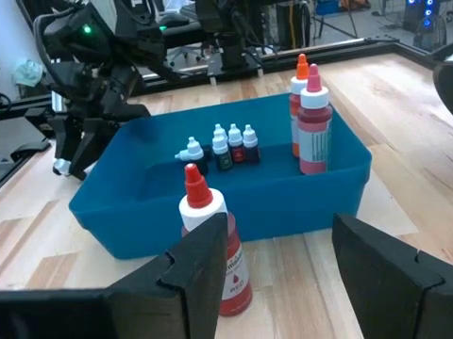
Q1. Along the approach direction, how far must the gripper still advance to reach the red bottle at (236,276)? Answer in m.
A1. 0.071 m

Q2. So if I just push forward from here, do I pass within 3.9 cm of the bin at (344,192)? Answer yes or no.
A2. no

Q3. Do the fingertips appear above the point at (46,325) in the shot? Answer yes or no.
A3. yes

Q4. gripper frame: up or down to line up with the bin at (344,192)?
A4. down

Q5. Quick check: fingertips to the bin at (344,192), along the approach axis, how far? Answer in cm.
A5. 13.3 cm

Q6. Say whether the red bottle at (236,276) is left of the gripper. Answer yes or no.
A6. yes

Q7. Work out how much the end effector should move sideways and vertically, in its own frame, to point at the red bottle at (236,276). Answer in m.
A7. left: 0.021 m / down: 0.082 m

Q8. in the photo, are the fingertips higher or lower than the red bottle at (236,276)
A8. higher

